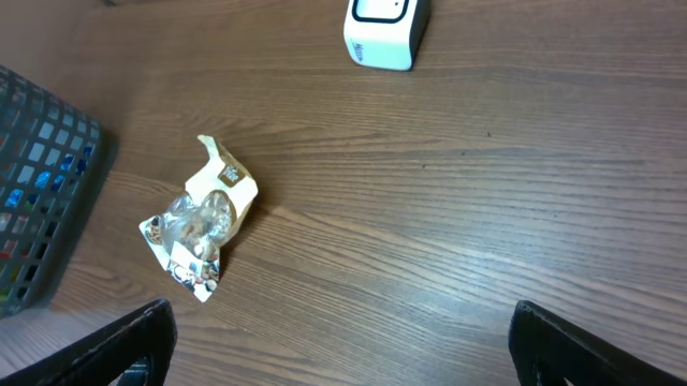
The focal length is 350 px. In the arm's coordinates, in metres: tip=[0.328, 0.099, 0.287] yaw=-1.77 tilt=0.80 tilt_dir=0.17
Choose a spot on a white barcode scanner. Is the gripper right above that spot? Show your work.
White barcode scanner: pixel (384, 25)
Spot straight below the gripper: (442, 306)
Offset right in the image ≈ -0.034 m
Offset up in the image ≈ 0.320 m
Image right, in the arm's axes = (cos(yaw), sin(yaw)) = (cos(-1.77), sin(-1.77)) = (-0.198, -0.980)
Image up, in the arm's axes = (-sin(yaw), cos(yaw)) = (0.980, -0.198)
Move = offset right * image right + offset up * image up = -0.034 * (-0.198, -0.980) + 0.320 * (0.980, -0.198) = (0.320, -0.030) m
Goal = tip + move = (0.328, 0.099) + (0.320, -0.030) = (0.648, 0.069) m
Distance to move = sqrt(0.320^2 + (-0.030)^2) = 0.321 m
Lined up (within 0.02 m)? 0.321 >= 0.02, so no
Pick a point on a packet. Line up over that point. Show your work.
Packet: pixel (187, 232)
Spot straight below the gripper: (442, 306)
Offset right in the image ≈ -0.320 m
Offset up in the image ≈ 0.094 m
Image right, in the arm's axes = (cos(yaw), sin(yaw)) = (cos(-1.77), sin(-1.77)) = (-0.198, -0.980)
Image up, in the arm's axes = (-sin(yaw), cos(yaw)) = (0.980, -0.198)
Move = offset right * image right + offset up * image up = -0.320 * (-0.198, -0.980) + 0.094 * (0.980, -0.198) = (0.155, 0.295) m
Goal = tip + move = (0.328, 0.099) + (0.155, 0.295) = (0.483, 0.394) m
Distance to move = sqrt(0.155^2 + 0.295^2) = 0.333 m
Lined up to begin with (within 0.02 m)? 0.333 >= 0.02, so no
